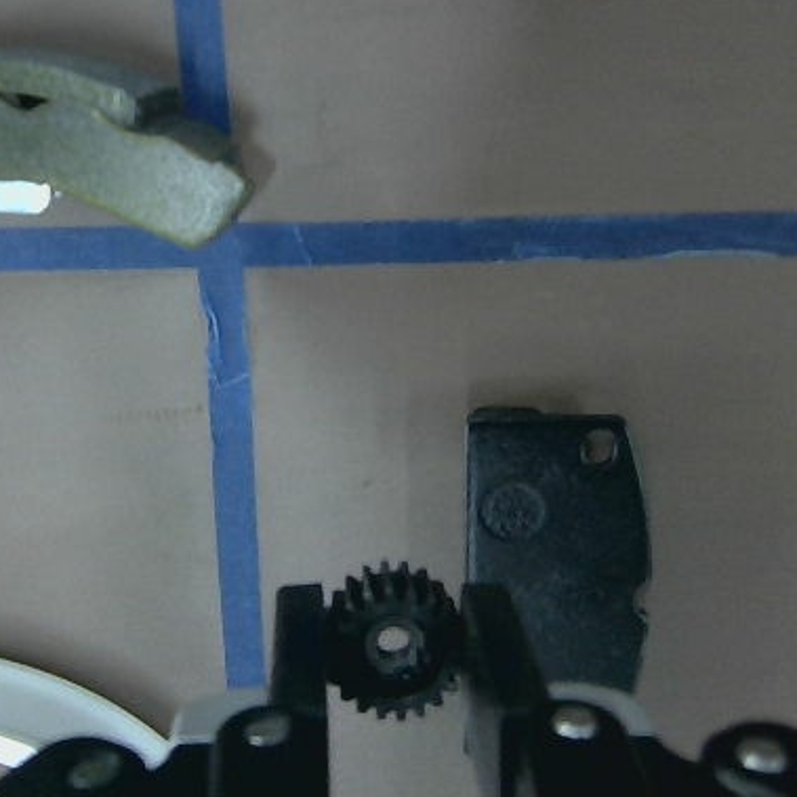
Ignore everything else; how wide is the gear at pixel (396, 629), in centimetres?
1.9 cm
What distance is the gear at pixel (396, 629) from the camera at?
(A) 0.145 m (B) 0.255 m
A
